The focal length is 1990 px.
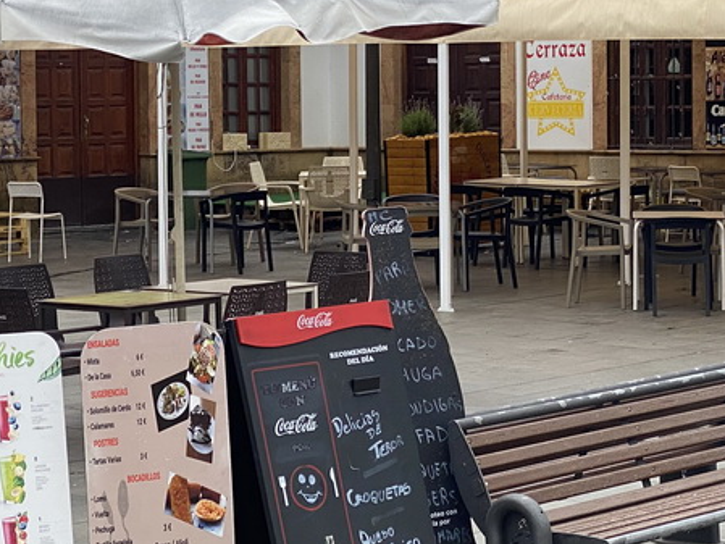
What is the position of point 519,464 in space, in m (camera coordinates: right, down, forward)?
(0.50, 0.61, 6.42)

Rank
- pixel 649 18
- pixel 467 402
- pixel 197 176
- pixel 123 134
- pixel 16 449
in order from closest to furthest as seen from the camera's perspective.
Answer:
pixel 16 449 → pixel 467 402 → pixel 649 18 → pixel 197 176 → pixel 123 134

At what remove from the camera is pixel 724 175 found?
68.1ft

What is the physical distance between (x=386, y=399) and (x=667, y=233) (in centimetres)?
1282

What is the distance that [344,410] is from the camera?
5.86 metres

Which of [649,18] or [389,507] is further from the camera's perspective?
[649,18]

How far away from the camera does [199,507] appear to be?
5.62 metres

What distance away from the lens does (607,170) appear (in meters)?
20.2

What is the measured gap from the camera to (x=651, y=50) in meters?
22.9

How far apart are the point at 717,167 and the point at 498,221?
4.85 m

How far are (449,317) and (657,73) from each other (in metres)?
8.37

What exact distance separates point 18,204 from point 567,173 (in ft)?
20.1

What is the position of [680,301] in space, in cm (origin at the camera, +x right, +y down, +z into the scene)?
(256, 23, 1623)

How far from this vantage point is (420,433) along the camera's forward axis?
255 inches

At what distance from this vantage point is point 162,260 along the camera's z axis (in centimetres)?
1346

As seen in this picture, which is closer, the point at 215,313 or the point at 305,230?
the point at 215,313

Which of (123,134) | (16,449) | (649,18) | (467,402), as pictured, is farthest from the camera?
(123,134)

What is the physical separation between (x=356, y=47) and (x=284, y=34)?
7.63 meters

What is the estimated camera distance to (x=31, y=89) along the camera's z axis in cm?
2260

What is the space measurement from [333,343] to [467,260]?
1146cm

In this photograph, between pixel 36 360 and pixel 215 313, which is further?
pixel 215 313

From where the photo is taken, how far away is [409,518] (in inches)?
234

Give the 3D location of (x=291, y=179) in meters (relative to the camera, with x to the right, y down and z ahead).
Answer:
(-0.89, -1.15, 24.84)
